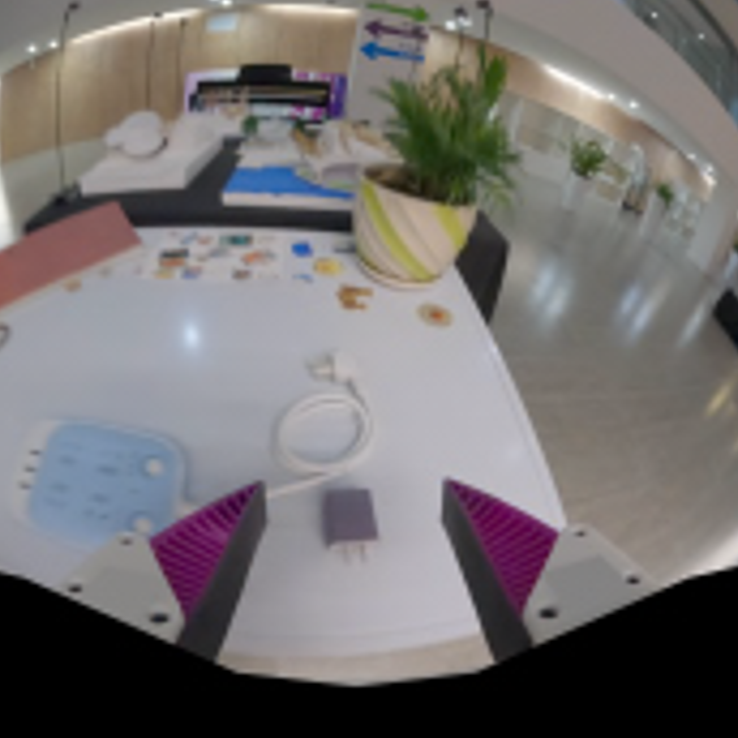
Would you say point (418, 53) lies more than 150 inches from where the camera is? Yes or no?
no

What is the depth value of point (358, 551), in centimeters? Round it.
Looks like 28 centimeters.

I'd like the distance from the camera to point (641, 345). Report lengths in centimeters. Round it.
Point (641, 345) sits about 222 centimeters away.

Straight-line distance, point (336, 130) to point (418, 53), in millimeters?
Roughly 2537 millimeters.

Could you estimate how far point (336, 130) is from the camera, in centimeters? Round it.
The camera is 108 centimeters from point (336, 130).

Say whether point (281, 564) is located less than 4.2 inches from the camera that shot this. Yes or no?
no

